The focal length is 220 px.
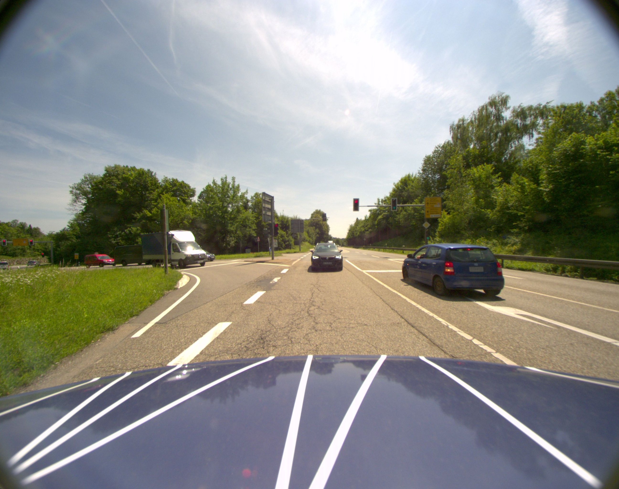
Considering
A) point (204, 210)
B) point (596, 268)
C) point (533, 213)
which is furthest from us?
point (204, 210)

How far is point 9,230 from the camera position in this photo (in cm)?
7911

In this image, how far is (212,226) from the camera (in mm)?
42091

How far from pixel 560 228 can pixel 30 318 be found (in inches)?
997

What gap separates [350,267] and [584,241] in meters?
12.5

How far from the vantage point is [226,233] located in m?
47.4

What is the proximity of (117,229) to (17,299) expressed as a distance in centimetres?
5514

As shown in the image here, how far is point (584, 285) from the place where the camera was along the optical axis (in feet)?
26.7

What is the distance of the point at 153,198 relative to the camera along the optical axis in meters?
53.2

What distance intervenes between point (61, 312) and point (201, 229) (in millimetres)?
46647

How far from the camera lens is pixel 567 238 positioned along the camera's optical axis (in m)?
12.6

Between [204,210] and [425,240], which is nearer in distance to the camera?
[425,240]

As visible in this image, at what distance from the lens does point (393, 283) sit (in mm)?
8513

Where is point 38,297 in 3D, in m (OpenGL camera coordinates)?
(-8.60, -1.60, -6.87)

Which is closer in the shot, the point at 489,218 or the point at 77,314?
the point at 77,314

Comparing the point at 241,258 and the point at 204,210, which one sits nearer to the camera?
the point at 241,258

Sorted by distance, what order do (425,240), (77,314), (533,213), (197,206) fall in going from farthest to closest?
(197,206) → (425,240) → (533,213) → (77,314)

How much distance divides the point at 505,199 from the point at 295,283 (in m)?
19.2

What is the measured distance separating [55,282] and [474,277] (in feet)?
44.8

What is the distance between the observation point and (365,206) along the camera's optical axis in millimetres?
24062

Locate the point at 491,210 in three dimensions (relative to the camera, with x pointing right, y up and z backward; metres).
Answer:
(15.65, 3.12, -18.84)

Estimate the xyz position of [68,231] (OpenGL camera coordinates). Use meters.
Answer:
(-64.52, 3.97, -57.89)

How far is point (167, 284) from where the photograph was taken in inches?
338
